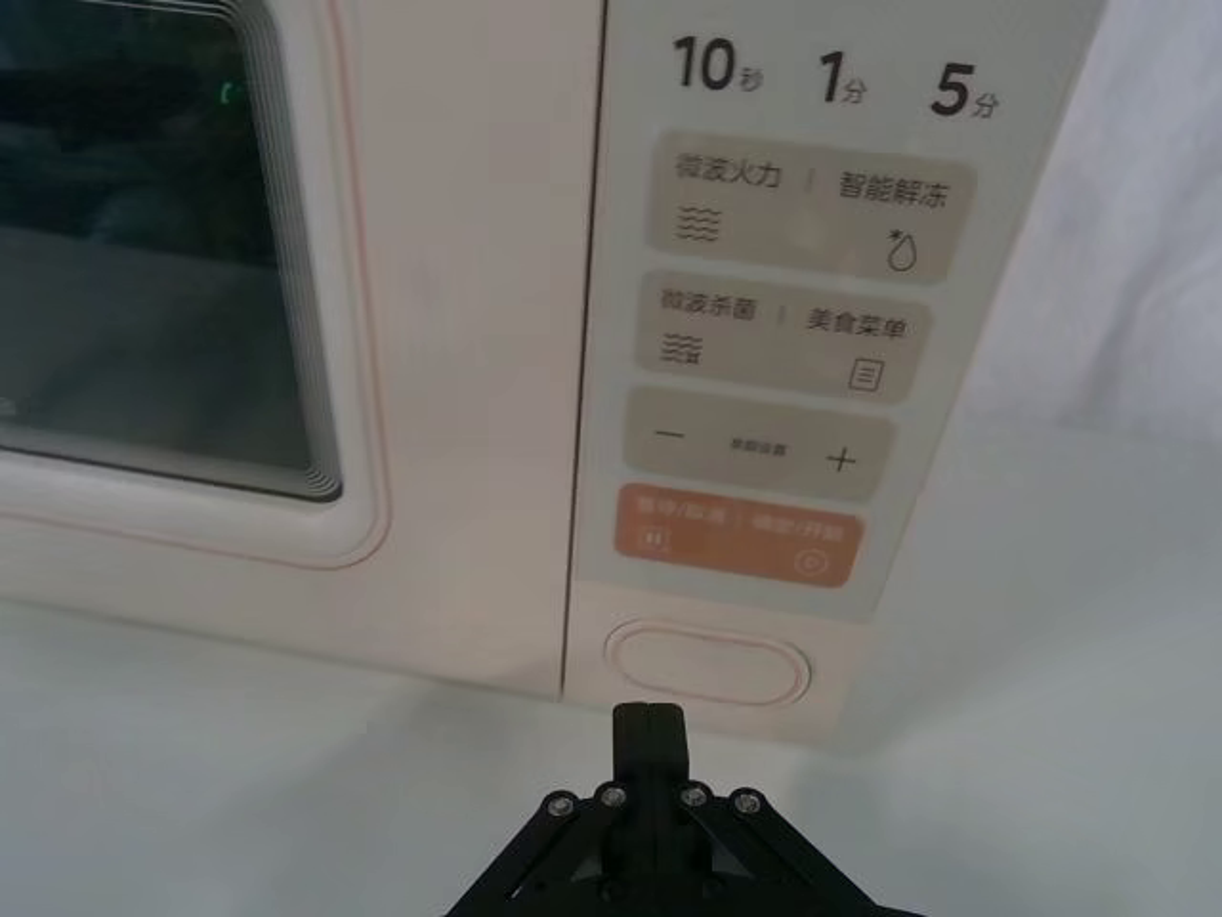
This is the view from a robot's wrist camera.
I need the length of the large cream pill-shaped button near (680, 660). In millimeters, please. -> 57 mm
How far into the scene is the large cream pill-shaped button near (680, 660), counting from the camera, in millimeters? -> 209 mm
